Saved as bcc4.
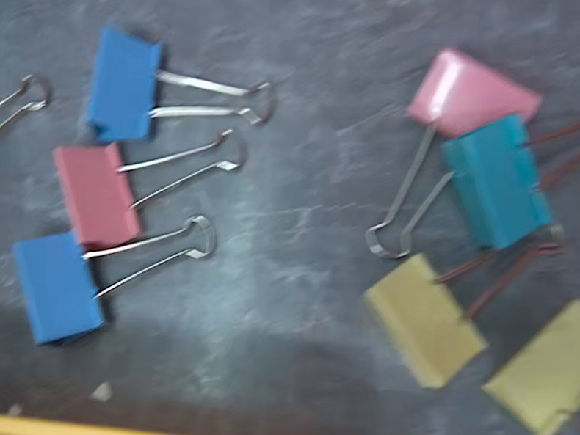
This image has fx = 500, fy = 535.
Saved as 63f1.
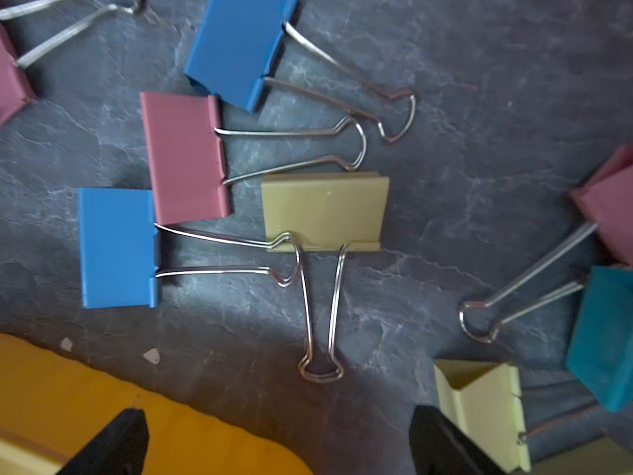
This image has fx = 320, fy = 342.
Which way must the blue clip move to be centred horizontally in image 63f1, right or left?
right
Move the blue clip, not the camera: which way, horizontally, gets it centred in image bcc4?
left
